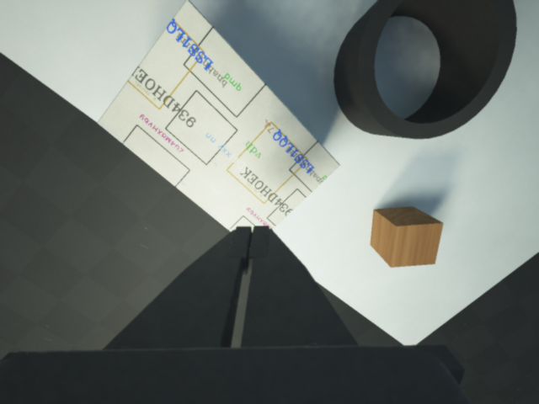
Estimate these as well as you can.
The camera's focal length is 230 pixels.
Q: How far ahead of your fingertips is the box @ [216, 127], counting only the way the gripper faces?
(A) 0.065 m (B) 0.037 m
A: B
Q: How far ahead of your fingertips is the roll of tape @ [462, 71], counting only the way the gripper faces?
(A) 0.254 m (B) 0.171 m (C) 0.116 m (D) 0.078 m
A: D
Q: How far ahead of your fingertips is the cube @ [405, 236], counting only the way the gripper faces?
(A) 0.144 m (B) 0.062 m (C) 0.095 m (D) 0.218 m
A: B
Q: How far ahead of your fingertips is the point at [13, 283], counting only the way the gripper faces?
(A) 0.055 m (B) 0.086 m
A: B
